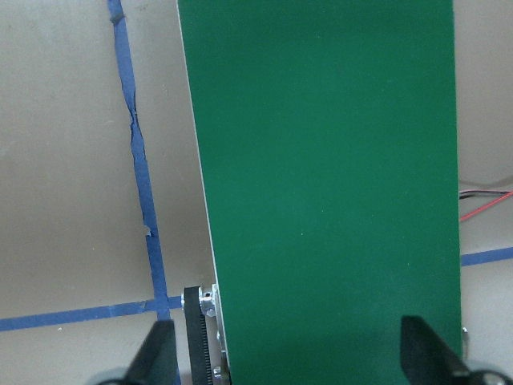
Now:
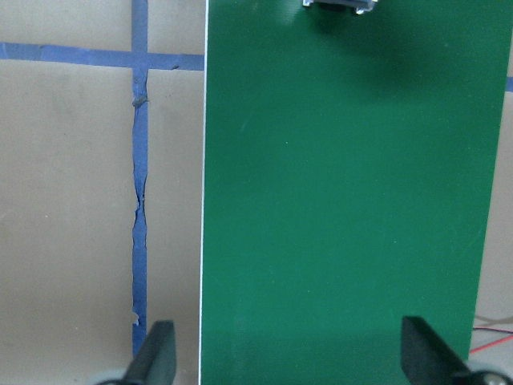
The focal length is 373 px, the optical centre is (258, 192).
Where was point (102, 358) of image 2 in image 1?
[122, 274]
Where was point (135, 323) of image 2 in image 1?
[148, 235]
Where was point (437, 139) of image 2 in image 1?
out of view
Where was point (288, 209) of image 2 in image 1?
[269, 71]
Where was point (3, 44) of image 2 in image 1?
out of view
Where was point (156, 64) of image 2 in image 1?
out of view
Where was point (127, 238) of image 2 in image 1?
[127, 153]
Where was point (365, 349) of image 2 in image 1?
[362, 198]
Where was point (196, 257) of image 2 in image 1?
[195, 162]
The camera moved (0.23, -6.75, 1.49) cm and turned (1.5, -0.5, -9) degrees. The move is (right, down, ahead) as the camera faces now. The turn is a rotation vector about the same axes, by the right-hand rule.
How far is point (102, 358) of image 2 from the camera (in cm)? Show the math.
In image 1: (122, 274)
Lens distortion: small
Corrected for the turn = (122, 274) rotated by (-1.5, 0.5, 9) degrees = (113, 262)
Disparity in y = 262 - 358 = -96 px
Pixels from centre = 262 - 192 = 70 px
Depth = (focal length * move down - pixels from centre * move ahead) / disparity = (373 * (-6.75) - 70 * 1.49) / (-96) = (-2517.75 - 104.3) / (-96) = -2622.05 / (-96) = 27.3 cm
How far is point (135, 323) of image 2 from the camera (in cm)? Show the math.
In image 1: (148, 235)
Lens distortion: small
Corrected for the turn = (148, 235) rotated by (-1.5, 0.5, 9) degrees = (145, 227)
Disparity in y = 227 - 323 = -96 px
Pixels from centre = 227 - 192 = 35 px
Depth = (focal length * move down - pixels from centre * move ahead) / disparity = (373 * (-6.75) - 35 * 1.49) / (-96) = (-2517.75 - 52.15) / (-96) = -2569.9 / (-96) = 26.8 cm
